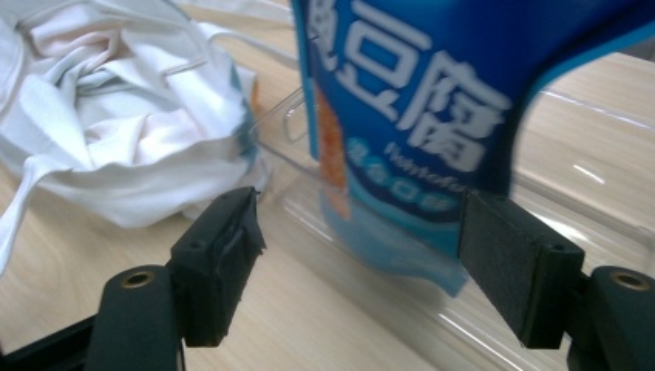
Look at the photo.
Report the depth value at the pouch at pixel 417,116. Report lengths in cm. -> 13.1 centimeters.
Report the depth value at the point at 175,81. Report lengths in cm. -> 29.9 centimeters.
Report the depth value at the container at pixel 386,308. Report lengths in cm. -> 22.4 centimeters.
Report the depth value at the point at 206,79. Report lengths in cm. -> 29.4 centimeters.
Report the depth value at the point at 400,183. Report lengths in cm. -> 15.4 centimeters.
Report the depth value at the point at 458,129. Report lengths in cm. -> 12.0 centimeters.
